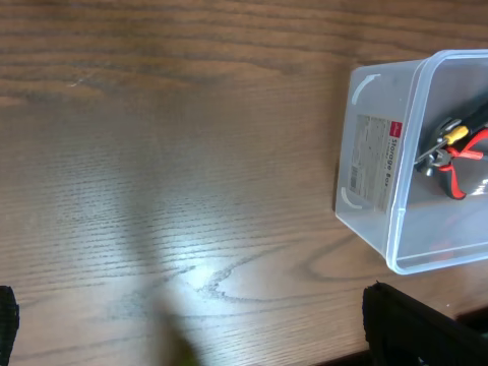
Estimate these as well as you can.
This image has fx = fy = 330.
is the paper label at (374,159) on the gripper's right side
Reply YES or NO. YES
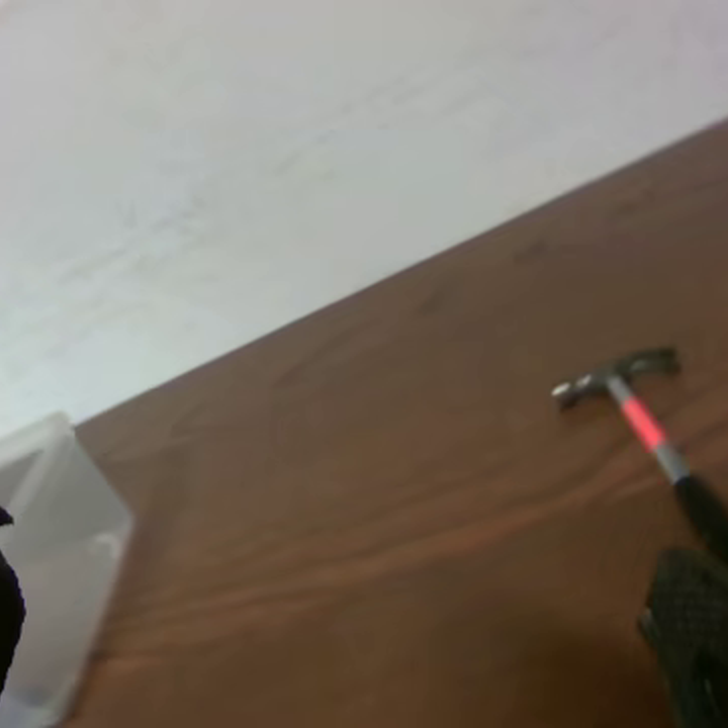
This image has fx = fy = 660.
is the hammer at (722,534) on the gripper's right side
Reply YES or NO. YES
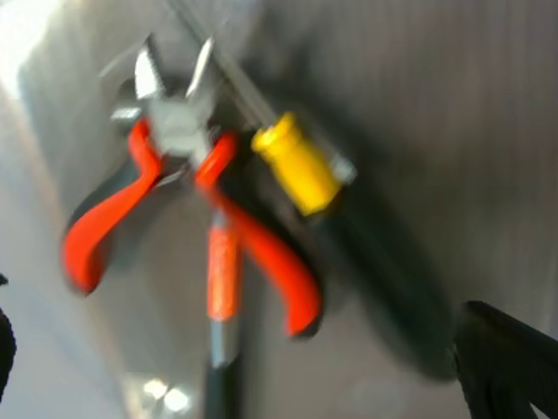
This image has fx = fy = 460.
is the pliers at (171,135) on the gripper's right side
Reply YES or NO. NO
